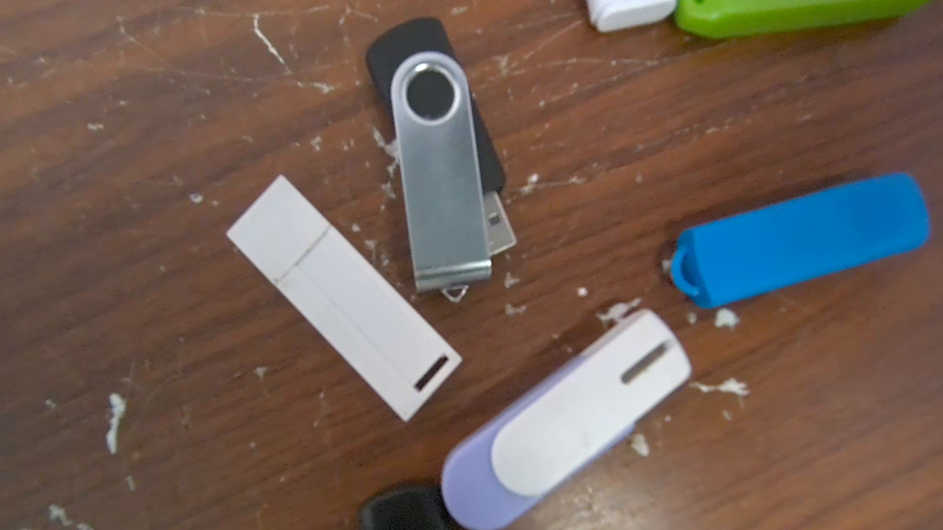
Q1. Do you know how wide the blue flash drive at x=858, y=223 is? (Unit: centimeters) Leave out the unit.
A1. 1.7

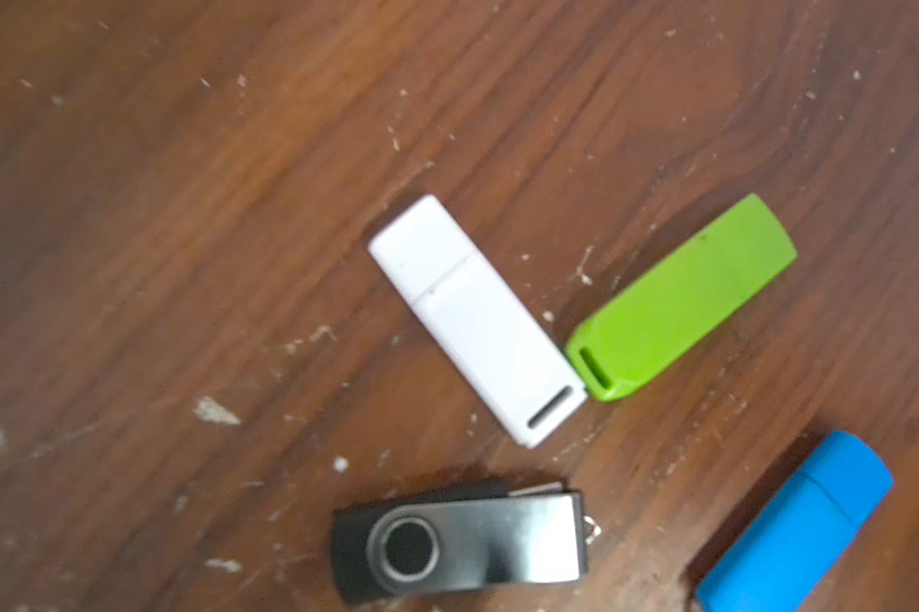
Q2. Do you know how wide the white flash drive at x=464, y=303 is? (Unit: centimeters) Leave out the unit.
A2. 1.9

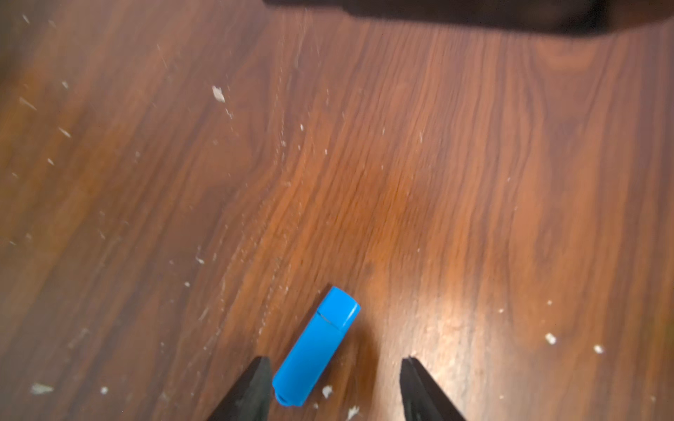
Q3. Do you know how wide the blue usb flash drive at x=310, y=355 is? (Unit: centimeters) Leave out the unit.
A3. 1.7

